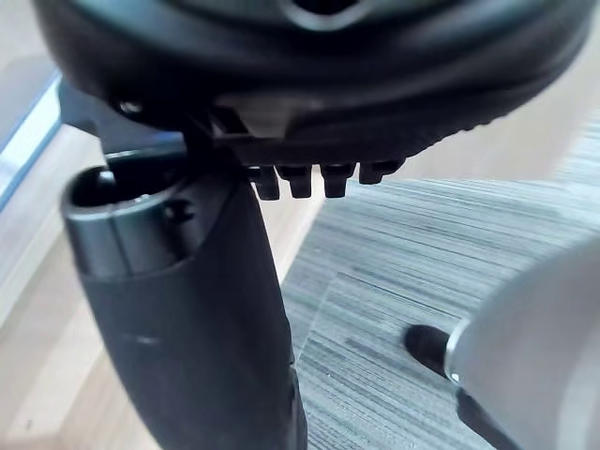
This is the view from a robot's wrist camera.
1. Which is further off, the surface at (498, 210) or the surface at (427, 398)?
The surface at (498, 210).
2. Please give distance of the surface at (124, 115) from the surface at (403, 256). Use inches.
23.7 inches.
3. Guess how far the surface at (493, 323) is from the lens. Use inches.
6.5 inches.
4. Compare the depth of the surface at (124, 115) and the surface at (403, 256). Which is farther?
The surface at (403, 256).
5. For the surface at (580, 332) and the surface at (307, 360), whose distance to the camera is larger?
The surface at (307, 360).
